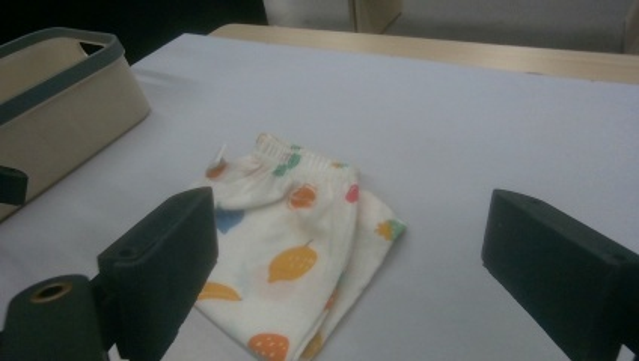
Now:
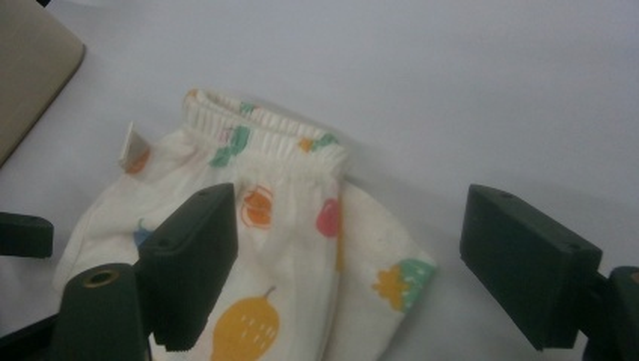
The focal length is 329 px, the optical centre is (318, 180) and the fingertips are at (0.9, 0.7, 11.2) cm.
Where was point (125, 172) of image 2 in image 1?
[206, 176]
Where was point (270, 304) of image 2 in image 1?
[310, 248]
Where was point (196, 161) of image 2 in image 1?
[260, 172]
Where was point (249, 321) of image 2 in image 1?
[295, 258]
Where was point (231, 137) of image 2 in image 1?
[288, 159]
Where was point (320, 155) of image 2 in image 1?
[345, 169]
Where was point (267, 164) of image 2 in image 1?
[312, 173]
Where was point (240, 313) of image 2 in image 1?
[288, 255]
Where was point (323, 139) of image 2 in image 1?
[346, 163]
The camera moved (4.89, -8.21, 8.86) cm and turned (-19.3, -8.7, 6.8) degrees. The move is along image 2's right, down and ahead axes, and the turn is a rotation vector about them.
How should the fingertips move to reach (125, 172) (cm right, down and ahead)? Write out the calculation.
Same point in image 1: (206, 176)
Lens distortion: small
Corrected for the turn = (206, 176) rotated by (19.3, 8.7, -6.8) degrees = (249, 74)
Disparity in x = 249 − 125 = 124 px
Pixels from centre = 249 − 318 = -69 px
Depth = (focal length × move right − pixels from centre × move ahead) / disparity = (329 × 4.89 − (-69) × 8.86) / 124 = (1608.81 − (-611.34)) / 124 = 2220.15 / 124 = 17.9 cm
Right of the camera = (x − centre x) × depth / focal length = (125 − 318) × 17.9 / 329 = -10.5 cm
Down from the camera = (y − centre y) × depth / focal length = (172 − 180) × 17.9 / 329 = -0.4 cm
Offset = (right, down, depth) − fingertips = (-10.5, -0.4, 17.9) − (0.9, 0.7, 11.2) = (-11.4, -1.1, 6.7) cm
Between the fingers? no
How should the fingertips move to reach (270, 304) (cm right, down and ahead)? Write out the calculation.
Same point in image 1: (310, 248)
Lens distortion: small
Corrected for the turn = (310, 248) rotated by (19.3, 8.7, -6.8) degrees = (362, 134)
Disparity in y = 134 − 304 = -170 px
Pixels from centre = 134 − 180 = -46 px
Depth = (focal length × move down − pixels from centre × move ahead) / disparity = (329 × (-8.21) − (-46) × 8.86) / (-170) = (-2701.09 − (-407.56)) / (-170) = -2293.53 / (-170) = 13.5 cm
Right of the camera = (x − centre x) × depth / focal length = (270 − 318) × 13.5 / 329 = -2.0 cm
Down from the camera = (y − centre y) × depth / focal length = (304 − 180) × 13.5 / 329 = 5.1 cm
Offset = (right, down, depth) − fingertips = (-2.0, 5.1, 13.5) − (0.9, 0.7, 11.2) = (-2.9, 4.4, 2.3) cm
Between the fingers? no
